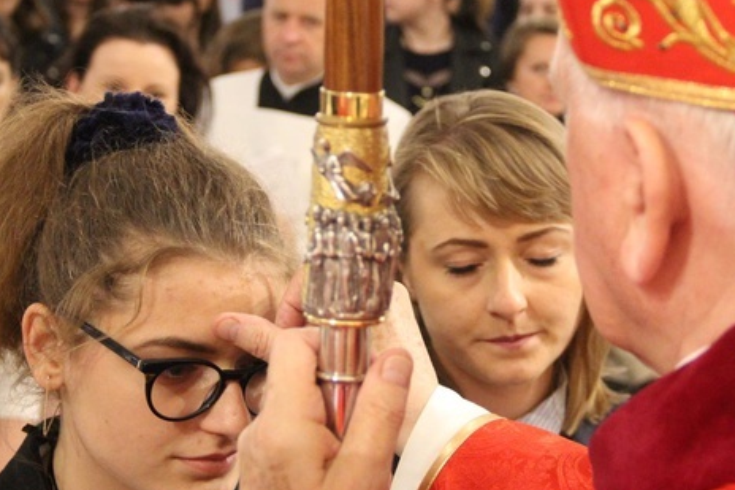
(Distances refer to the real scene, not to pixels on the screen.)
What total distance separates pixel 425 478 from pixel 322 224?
0.69 meters

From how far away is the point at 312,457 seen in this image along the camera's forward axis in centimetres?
158

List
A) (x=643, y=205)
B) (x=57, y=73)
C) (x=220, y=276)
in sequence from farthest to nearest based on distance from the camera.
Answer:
(x=57, y=73), (x=220, y=276), (x=643, y=205)

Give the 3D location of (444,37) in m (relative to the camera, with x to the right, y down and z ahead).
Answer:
(0.38, -1.01, 7.52)

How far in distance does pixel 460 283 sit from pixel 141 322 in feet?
3.19

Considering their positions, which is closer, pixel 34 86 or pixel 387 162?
pixel 387 162

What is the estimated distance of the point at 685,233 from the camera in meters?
1.52

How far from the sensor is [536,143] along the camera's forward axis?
3235 mm

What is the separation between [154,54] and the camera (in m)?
4.94

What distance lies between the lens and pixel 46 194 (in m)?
2.47

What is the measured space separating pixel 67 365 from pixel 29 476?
0.18m

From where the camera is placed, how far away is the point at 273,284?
2.43 meters

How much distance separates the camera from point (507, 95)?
337cm

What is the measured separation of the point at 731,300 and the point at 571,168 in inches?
8.4

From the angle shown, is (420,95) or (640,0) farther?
(420,95)

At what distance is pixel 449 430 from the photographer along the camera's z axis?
223 cm

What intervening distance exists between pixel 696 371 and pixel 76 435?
122 cm

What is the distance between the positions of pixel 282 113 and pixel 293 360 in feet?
13.6

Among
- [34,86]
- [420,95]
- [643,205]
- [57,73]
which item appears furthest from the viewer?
[420,95]

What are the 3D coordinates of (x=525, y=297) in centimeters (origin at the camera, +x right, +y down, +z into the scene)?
(32, 11, 310)

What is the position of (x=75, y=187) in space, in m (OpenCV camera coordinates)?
(-0.46, -0.09, 2.46)

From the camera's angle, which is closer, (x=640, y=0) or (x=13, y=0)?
(x=640, y=0)

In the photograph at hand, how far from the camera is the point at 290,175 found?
4.83 m
